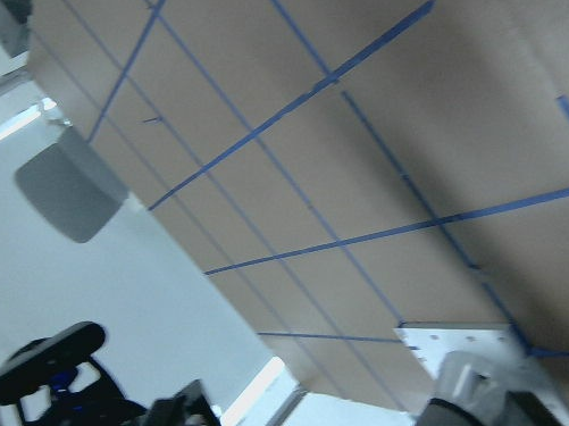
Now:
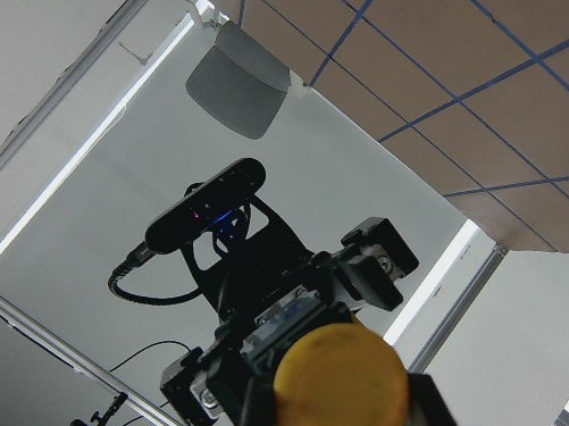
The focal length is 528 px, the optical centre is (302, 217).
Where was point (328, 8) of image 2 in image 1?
[178, 156]
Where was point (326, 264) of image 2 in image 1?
moved
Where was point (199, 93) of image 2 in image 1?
[28, 185]
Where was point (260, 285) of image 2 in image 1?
moved
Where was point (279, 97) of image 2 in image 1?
[114, 207]
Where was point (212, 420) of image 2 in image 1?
out of view
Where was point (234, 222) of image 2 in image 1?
moved
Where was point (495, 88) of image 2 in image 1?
[308, 256]
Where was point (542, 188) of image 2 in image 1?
[337, 342]
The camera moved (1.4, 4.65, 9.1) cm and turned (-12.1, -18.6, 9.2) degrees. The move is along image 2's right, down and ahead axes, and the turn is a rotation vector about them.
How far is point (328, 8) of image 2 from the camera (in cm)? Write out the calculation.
Same point in image 1: (178, 156)
Lens distortion: small
Corrected for the turn = (178, 156) rotated by (12.1, 18.6, -9.2) degrees = (333, 49)
Parallax in y = 49 − 8 = 41 px
Pixels from centre = 49 − 217 = -168 px
Depth = (focal length × move down − pixels from centre × move ahead) ÷ parallax = (528 × 4.65 − (-168) × 9.1) ÷ 41 = (2455.2 − (-1528.8)) ÷ 41 = 3984 ÷ 41 = 97.2 cm
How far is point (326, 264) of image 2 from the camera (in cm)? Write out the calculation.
Same point in image 1: it moved, so can't triangulate
Depth by eye ≈ 25.7 cm
